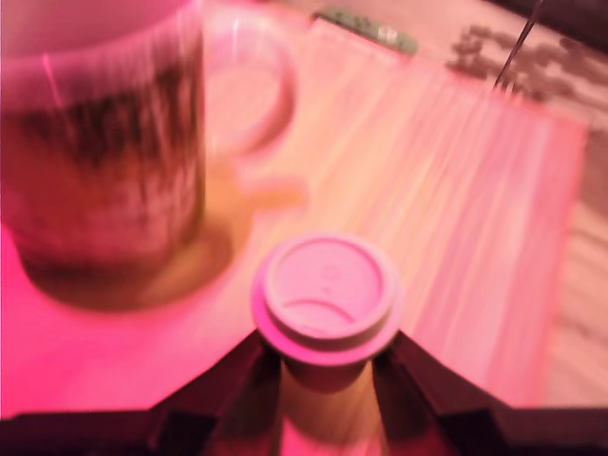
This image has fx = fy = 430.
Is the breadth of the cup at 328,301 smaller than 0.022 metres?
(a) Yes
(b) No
b
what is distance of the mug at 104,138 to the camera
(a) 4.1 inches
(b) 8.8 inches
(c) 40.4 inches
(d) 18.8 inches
a
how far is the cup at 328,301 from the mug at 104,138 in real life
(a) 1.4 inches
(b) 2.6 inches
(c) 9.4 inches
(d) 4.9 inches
b
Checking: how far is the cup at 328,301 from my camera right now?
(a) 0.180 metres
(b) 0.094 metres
b
